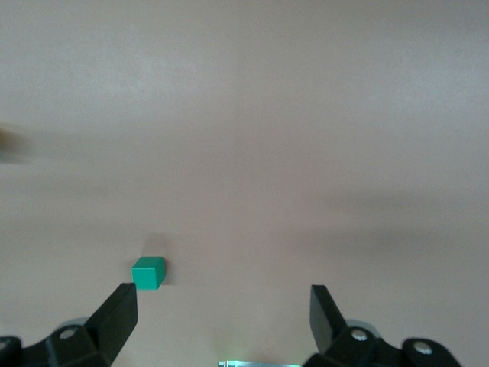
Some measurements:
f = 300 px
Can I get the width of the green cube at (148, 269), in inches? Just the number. 2.5
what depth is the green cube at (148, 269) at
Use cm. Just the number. 59.0
